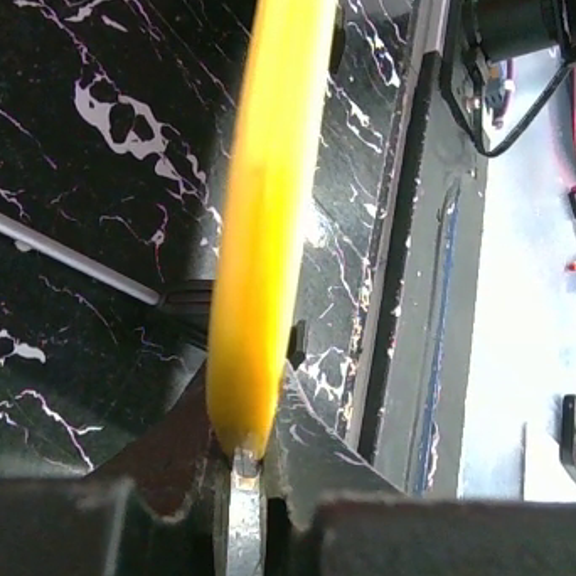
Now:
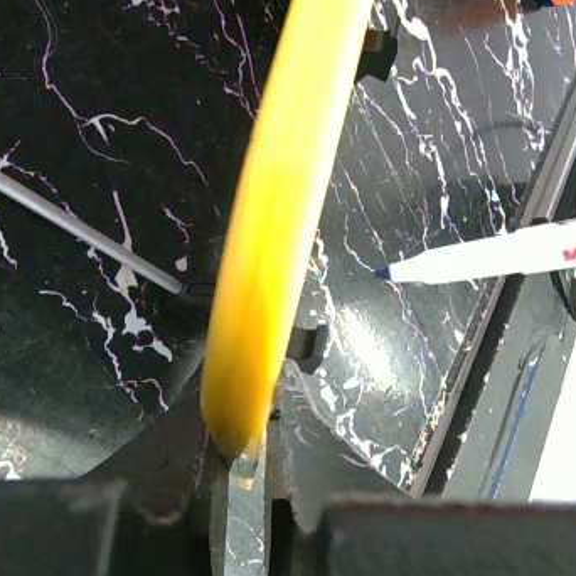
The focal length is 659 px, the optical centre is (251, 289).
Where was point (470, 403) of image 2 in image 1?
[397, 272]
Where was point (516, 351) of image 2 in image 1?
[432, 203]
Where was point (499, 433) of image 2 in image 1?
[431, 294]
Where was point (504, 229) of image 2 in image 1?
[395, 76]
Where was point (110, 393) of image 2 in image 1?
out of view
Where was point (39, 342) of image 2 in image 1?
out of view
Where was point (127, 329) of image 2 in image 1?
out of view
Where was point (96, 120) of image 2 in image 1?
out of view
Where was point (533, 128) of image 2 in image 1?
out of view
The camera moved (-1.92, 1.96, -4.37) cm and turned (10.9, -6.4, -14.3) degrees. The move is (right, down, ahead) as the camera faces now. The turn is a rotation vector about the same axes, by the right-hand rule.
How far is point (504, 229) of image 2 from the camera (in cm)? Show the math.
Match in image 1: (395, 76)
Lens distortion: small
With the camera's turn undone = (395, 76) rotated by (-10.9, 6.4, 14.3) degrees = (500, 252)
Shift in y = 252 - 229 = 23 px
Pixels from centre = 252 - 289 = -37 px
Depth = (focal length × move down - pixels from centre × move ahead) / shift = (659 × 1.96 - (-37) × (-4.37)) / 23 = (1291.64 - 161.69) / 23 = 1129.95 / 23 = 49.1 cm
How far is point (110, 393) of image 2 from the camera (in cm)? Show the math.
Match in image 1: out of view, so can't triangulate
Depth ≈ 22.3 cm
